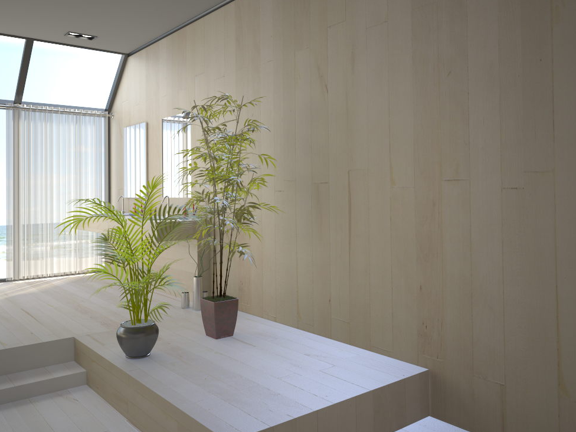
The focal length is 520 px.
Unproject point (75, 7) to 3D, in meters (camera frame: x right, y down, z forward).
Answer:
(-1.97, -1.93, 4.74)

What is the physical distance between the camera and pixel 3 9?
477 cm

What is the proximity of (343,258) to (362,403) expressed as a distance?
3.54 ft

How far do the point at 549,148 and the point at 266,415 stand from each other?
1820 mm

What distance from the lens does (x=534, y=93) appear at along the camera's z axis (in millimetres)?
2494

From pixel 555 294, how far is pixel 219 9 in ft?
12.1

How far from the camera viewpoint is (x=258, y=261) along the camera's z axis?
4352mm

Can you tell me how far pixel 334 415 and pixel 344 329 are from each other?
1.03 meters

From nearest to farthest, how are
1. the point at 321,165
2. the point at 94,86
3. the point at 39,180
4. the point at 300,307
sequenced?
1. the point at 321,165
2. the point at 300,307
3. the point at 39,180
4. the point at 94,86

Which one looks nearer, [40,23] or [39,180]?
[40,23]

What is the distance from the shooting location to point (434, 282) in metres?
3.00

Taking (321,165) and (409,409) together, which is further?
(321,165)

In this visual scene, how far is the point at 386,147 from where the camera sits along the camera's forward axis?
10.6ft

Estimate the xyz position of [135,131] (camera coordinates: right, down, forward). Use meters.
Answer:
(-1.82, -1.01, 6.20)

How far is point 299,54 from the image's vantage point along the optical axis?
12.6 ft

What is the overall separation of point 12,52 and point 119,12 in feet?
40.6

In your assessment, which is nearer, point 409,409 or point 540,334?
point 540,334

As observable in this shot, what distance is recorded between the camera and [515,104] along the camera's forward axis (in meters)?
2.57

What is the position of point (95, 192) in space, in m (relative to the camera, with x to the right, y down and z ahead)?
(-2.47, -0.30, 6.71)

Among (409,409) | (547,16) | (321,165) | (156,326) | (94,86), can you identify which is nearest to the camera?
(547,16)

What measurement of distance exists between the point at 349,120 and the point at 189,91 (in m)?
2.30

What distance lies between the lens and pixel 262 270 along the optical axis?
4.31 metres

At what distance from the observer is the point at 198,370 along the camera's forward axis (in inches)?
122
